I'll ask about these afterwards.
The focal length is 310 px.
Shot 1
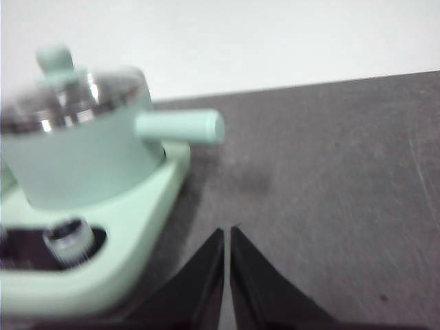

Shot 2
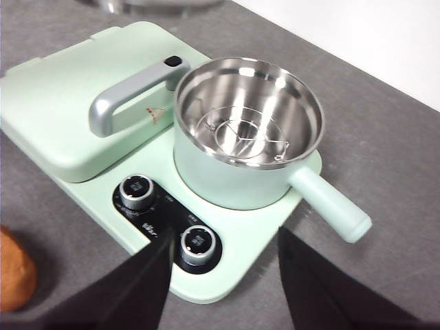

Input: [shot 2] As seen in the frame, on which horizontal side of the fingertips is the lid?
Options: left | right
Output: left
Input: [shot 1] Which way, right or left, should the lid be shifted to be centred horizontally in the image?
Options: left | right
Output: right
